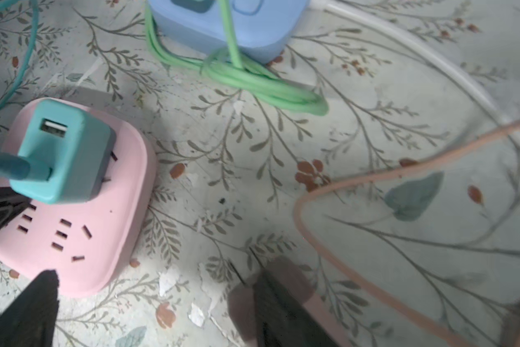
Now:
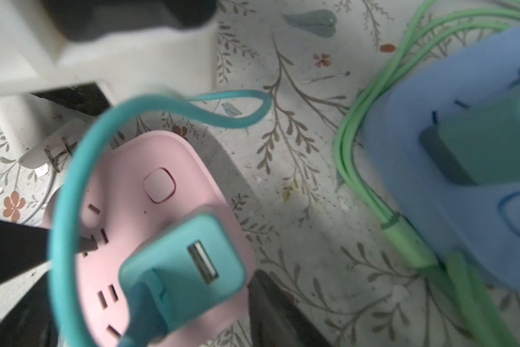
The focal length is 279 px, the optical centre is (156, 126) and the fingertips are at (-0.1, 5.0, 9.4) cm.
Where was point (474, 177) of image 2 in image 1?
out of view
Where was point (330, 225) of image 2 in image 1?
[177, 99]
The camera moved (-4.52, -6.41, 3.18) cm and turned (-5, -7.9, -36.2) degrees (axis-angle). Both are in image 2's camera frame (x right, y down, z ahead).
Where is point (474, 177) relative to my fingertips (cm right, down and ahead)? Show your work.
In image 1: out of view, so can't triangulate
Depth ≈ 10.8 cm
Right of the camera = (x − centre x) × depth / focal length = (474 − 156) × 10.8 / 279 = 12.3 cm
Down from the camera = (y − centre y) × depth / focal length = (177 − 126) × 10.8 / 279 = 2.0 cm
Offset = (right, down, depth) − fingertips = (12.3, 2.0, 10.8) − (-0.1, 5.0, 9.4) = (12.4, -3.0, 1.4) cm
Would closing now pinch that exact spot? no
